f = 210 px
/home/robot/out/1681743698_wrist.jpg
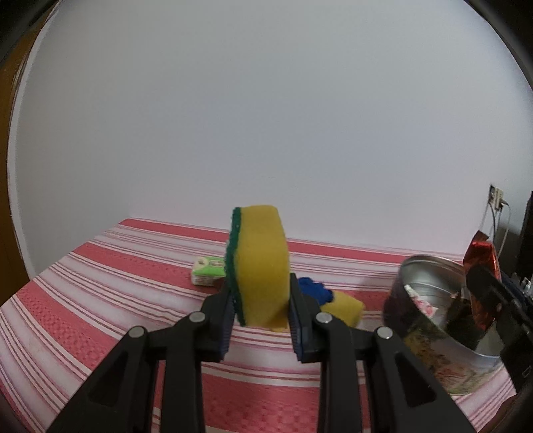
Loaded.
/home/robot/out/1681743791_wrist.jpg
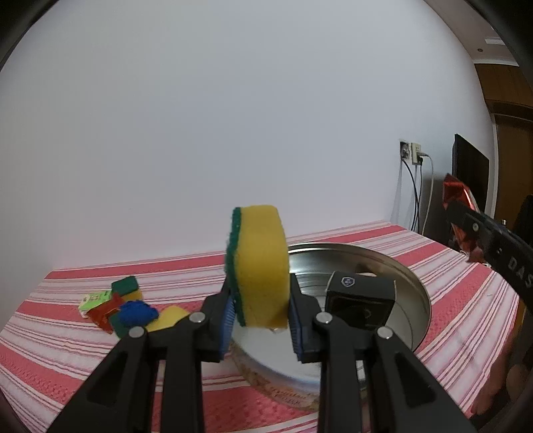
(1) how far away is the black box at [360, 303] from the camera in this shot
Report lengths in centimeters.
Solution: about 20.8 cm
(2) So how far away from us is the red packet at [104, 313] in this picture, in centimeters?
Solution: about 22.2 cm
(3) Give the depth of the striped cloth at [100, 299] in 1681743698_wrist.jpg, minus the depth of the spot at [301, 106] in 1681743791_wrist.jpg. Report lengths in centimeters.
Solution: -26.0 cm
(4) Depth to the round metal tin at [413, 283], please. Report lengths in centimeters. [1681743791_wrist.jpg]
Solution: about 21.9 cm
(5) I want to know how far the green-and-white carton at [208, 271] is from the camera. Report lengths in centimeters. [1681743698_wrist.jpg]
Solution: about 27.2 cm
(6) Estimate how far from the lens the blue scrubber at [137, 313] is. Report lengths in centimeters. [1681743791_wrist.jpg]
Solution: about 20.3 cm
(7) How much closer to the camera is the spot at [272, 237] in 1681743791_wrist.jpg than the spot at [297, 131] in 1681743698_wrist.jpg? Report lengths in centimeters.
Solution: 30.5 cm
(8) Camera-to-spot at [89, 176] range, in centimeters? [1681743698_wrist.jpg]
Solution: about 45.5 cm
